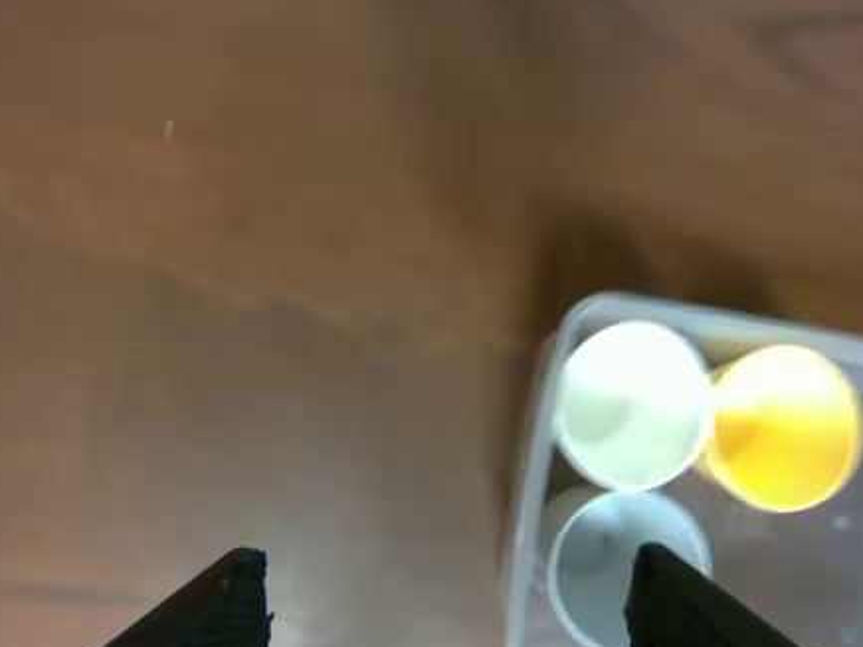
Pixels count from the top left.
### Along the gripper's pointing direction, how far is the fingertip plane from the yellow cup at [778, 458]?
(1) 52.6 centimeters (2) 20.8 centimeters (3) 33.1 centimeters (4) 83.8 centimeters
2

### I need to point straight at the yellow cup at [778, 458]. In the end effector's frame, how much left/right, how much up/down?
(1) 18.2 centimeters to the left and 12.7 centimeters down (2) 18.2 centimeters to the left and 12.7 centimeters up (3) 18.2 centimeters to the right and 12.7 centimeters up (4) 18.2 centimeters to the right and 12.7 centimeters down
4

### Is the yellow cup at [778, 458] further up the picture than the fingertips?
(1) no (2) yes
2

